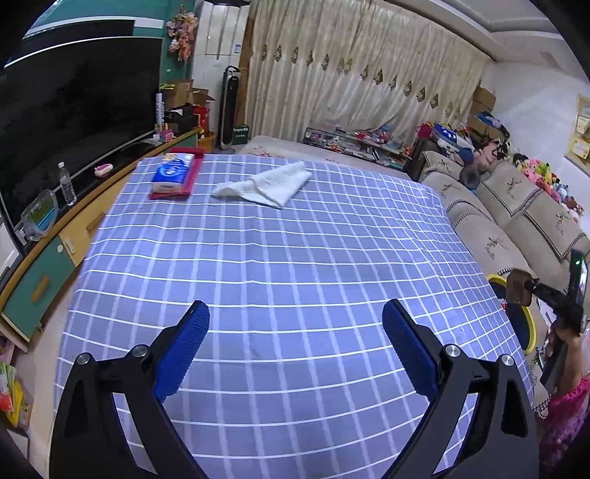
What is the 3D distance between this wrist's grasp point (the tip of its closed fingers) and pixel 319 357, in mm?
78

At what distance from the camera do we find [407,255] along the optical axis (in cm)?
29.6

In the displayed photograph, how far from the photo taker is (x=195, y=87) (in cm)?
172.4

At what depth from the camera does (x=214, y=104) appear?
189.6cm

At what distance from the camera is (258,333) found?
0.182 meters

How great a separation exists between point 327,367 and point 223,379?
0.279ft

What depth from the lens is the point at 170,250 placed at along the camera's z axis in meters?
0.228

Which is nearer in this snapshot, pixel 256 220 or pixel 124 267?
pixel 124 267

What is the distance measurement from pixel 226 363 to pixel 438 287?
0.277 metres

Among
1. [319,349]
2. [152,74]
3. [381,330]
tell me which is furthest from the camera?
[152,74]

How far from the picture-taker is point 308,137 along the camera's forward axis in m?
2.379

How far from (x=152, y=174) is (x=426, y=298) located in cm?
45.9

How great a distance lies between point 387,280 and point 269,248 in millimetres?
146

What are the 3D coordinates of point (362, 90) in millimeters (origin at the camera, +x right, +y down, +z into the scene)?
(825, -1808, 2155)

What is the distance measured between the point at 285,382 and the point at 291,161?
1.278 ft

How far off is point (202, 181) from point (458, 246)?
47.3cm

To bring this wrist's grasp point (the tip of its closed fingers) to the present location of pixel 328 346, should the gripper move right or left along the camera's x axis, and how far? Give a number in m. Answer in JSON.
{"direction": "right", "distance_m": 0.031}

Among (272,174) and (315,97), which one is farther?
(315,97)

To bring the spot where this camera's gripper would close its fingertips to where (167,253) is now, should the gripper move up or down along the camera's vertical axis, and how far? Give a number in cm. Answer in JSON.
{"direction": "up", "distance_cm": 2.4}

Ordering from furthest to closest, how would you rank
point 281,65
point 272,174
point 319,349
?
point 281,65, point 272,174, point 319,349

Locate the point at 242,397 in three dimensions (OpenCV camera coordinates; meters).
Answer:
(-0.038, 0.114, 0.138)

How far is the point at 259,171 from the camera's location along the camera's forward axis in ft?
1.267

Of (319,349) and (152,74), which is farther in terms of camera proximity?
(152,74)

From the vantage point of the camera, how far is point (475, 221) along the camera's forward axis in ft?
3.795

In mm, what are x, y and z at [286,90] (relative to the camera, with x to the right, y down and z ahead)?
(-73, -1798, 2233)

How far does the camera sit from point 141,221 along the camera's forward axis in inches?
9.85

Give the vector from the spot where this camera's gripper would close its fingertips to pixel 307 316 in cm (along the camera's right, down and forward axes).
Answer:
(1.4, 3.3, 7.2)
